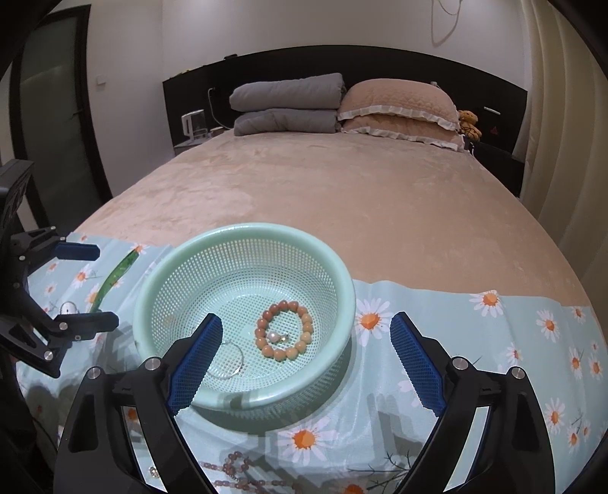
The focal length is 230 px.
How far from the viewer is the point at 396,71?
1063 mm

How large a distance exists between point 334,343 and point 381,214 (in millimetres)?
330

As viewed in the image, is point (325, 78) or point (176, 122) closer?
point (325, 78)

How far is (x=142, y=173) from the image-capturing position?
1.640 m

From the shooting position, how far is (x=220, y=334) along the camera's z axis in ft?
0.368

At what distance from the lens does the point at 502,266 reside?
0.296 meters

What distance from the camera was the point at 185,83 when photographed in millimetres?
1463

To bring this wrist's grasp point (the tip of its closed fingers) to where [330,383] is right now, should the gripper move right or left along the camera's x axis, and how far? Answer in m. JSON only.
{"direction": "right", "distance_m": 0.026}

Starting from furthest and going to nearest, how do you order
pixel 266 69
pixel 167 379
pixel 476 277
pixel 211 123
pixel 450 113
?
pixel 211 123
pixel 266 69
pixel 450 113
pixel 476 277
pixel 167 379

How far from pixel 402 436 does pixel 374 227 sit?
327mm

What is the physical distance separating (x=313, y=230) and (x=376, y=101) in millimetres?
1015

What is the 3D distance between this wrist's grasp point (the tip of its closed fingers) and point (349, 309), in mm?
65

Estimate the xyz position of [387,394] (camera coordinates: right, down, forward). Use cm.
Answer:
(8.0, 13.4, 18.2)

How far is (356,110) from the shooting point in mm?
1046

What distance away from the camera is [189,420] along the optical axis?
0.166 metres

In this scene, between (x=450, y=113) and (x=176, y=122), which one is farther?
(x=176, y=122)

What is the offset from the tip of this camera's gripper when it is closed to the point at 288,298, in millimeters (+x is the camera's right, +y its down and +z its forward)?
(-18, 19, 158)

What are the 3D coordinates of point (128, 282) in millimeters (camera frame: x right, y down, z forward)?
(-288, 49, 308)

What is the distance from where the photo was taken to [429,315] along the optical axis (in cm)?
24.5

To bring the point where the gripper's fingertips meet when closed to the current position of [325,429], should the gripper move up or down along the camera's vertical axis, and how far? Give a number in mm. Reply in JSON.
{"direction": "down", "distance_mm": 121}

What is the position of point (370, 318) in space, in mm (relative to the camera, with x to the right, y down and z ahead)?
(77, 75, 252)

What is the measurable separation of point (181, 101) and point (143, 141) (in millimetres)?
498

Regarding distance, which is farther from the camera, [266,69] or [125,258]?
[266,69]

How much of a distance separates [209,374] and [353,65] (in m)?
1.669

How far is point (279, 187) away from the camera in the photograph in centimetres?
53.8

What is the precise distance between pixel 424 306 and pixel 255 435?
236 mm

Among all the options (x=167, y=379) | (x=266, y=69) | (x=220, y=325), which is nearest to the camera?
(x=167, y=379)
